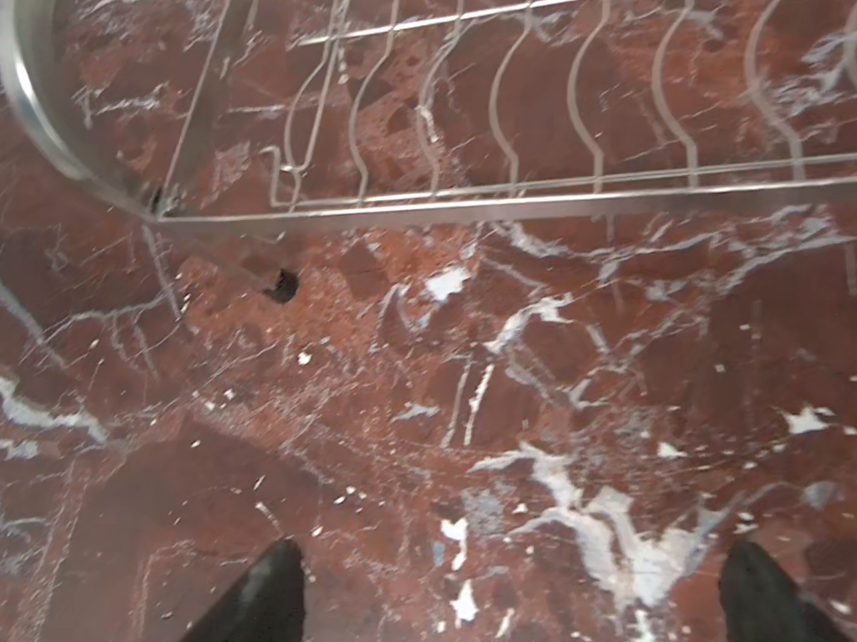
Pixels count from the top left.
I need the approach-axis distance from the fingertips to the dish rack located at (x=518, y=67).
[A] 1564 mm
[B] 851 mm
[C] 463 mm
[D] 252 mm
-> D
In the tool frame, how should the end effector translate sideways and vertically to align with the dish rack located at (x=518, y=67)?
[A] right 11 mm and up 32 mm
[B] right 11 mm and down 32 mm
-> A
